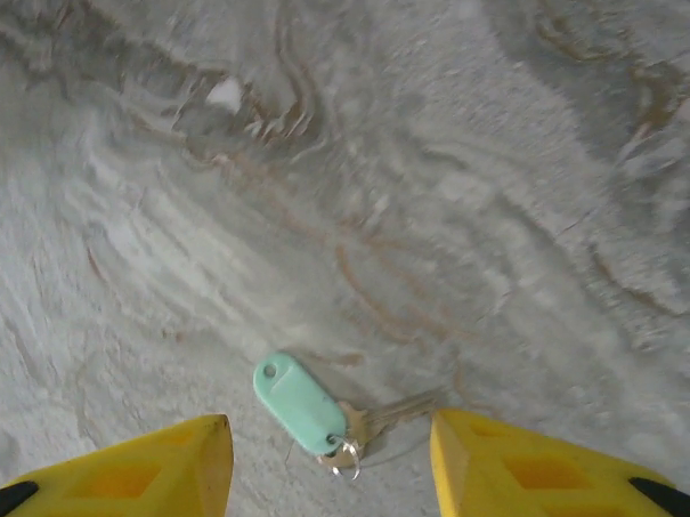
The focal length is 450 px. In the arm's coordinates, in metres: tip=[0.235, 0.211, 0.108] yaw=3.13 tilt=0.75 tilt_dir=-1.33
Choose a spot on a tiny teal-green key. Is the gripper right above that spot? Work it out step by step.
Tiny teal-green key: at (298, 402)
Where the gripper would land: (383, 412)
Gap right in the picture ≈ -0.036 m
Gap up in the picture ≈ 0.005 m
Picture right, in the arm's axes = (cos(yaw), sin(yaw)) = (cos(3.13), sin(3.13)) = (-1.000, 0.012)
Picture up, in the arm's axes = (-sin(yaw), cos(yaw)) = (-0.012, -1.000)
Move = gap right × picture right + gap up × picture up = -0.036 × (-1.000, 0.012) + 0.005 × (-0.012, -1.000) = (0.036, -0.005) m
Target = tip + move = (0.235, 0.211) + (0.036, -0.005) = (0.271, 0.206) m
Distance to move = √(0.036² + (-0.005)²) = 0.036 m
Lined up (within 0.02 m)? 0.036 ≥ 0.02, so no
